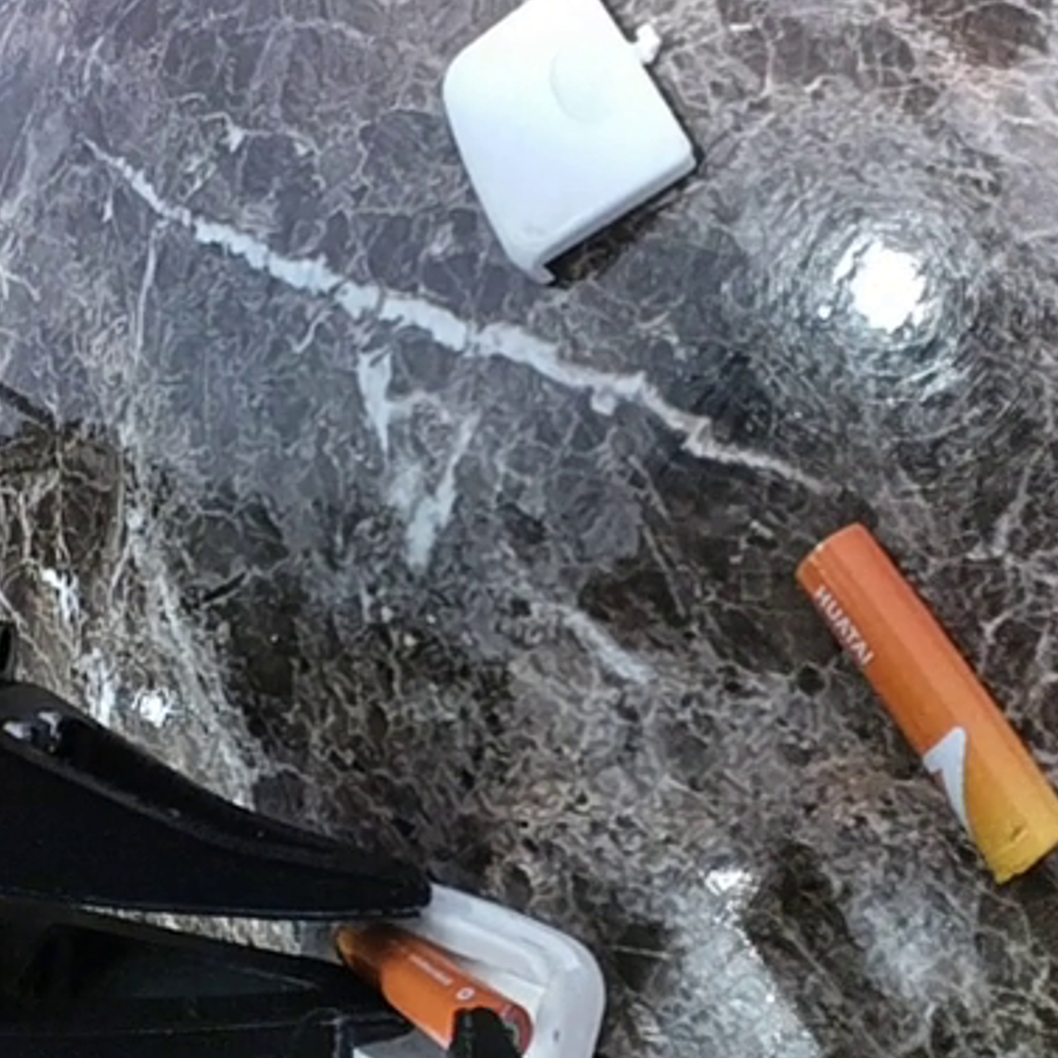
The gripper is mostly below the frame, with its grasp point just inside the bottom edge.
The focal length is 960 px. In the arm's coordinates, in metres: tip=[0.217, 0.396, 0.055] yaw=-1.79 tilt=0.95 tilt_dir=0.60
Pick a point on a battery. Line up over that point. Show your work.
Battery: at (1008, 809)
Going straight down, the gripper lands at: (633, 962)
Error right in the picture ≈ 0.053 m
Error up in the picture ≈ 0.024 m
Picture right, in the arm's axes = (cos(yaw), sin(yaw)) = (cos(-1.79), sin(-1.79)) = (-0.217, -0.976)
Picture up, in the arm's axes = (-sin(yaw), cos(yaw)) = (0.976, -0.217)
Move = error right × picture right + error up × picture up = 0.053 × (-0.217, -0.976) + 0.024 × (0.976, -0.217) = (0.012, -0.057) m
Goal = tip + move = (0.217, 0.396) + (0.012, -0.057) = (0.229, 0.339) m
Distance to move = √(0.012² + (-0.057)²) = 0.058 m
Lined up before the move (within 0.02 m)? 0.058 ≥ 0.02, so no
